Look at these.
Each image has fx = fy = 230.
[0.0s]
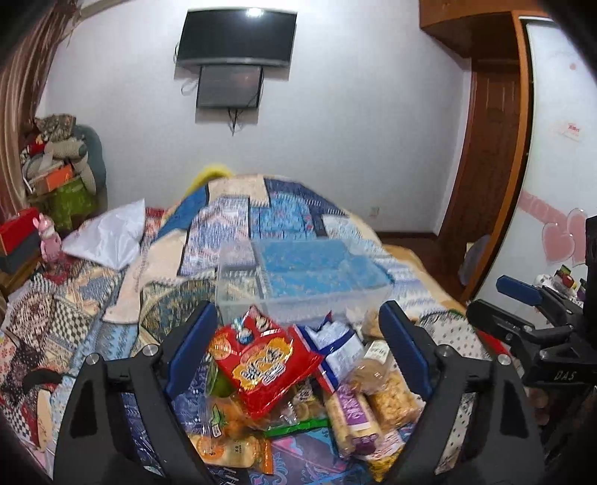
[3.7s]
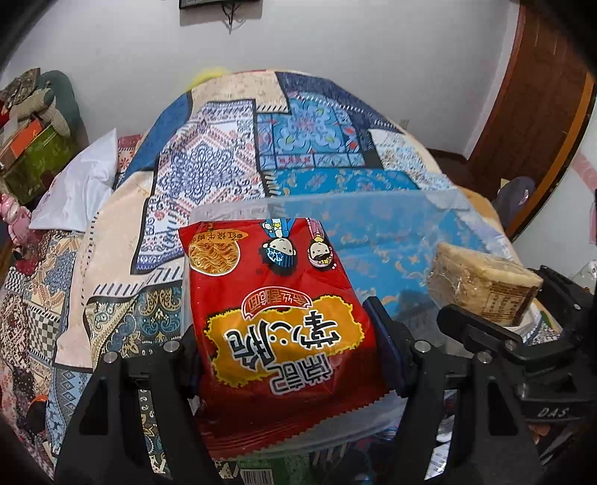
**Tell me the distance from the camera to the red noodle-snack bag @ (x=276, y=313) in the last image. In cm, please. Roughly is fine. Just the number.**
8

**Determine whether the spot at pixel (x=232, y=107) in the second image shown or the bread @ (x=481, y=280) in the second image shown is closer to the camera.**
bread @ (x=481, y=280) in the second image shown

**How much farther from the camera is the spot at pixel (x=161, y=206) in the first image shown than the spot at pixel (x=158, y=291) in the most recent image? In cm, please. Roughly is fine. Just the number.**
125

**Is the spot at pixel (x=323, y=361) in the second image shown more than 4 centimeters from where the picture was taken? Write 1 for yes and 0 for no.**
1

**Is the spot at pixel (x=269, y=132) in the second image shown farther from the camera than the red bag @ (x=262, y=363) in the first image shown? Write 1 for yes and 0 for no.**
1

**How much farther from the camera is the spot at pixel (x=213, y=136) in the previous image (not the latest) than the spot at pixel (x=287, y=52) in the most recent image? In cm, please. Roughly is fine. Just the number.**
40

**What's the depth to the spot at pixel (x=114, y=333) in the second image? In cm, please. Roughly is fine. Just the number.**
15

